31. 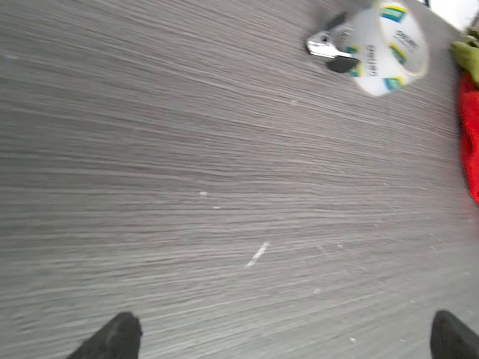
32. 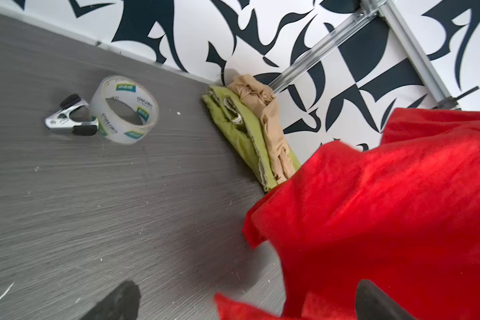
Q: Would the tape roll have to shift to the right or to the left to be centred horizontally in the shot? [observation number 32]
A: Right.
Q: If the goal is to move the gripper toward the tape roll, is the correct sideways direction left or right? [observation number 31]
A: Right.
